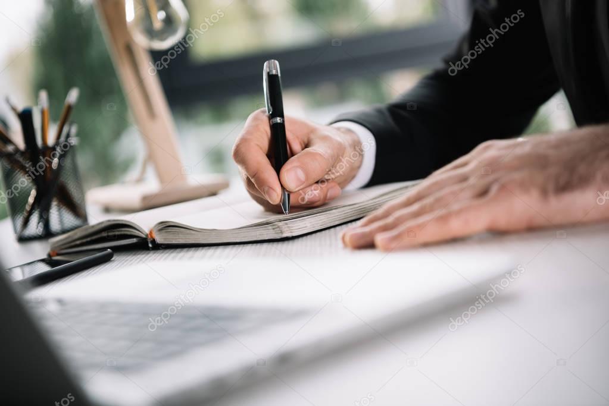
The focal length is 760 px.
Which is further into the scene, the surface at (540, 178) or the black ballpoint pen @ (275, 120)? That's the black ballpoint pen @ (275, 120).
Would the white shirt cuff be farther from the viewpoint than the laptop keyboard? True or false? True
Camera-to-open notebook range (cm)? Maybe 61.9cm.
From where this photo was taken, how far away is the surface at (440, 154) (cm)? About 81.0cm from the camera.
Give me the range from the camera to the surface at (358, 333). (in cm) Depth: 41.4cm.
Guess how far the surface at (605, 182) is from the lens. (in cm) Around 51.5cm.
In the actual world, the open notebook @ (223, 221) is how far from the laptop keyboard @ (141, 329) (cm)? The distance is about 19.1cm.
